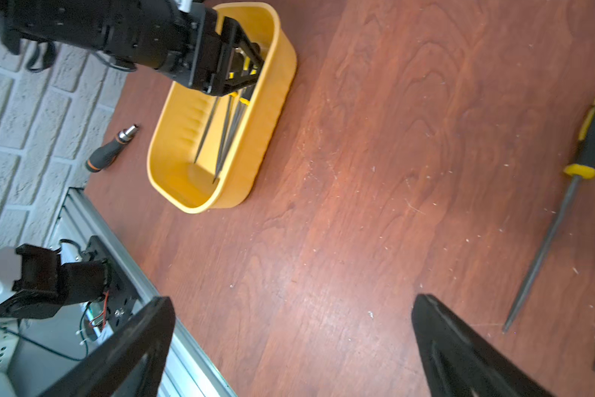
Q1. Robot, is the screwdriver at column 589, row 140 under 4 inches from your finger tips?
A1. No.

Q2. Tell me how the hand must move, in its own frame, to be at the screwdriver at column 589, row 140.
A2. Right: 7.6 inches, then up: 1.2 inches, then forward: 3.8 inches.

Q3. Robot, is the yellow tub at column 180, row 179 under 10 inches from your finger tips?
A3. No.

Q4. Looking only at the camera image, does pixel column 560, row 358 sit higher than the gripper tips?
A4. No.

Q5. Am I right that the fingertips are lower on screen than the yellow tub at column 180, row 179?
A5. Yes.

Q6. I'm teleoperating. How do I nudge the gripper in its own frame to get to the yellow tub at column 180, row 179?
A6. Left: 6.7 inches, then down: 3.6 inches, then forward: 10.3 inches.

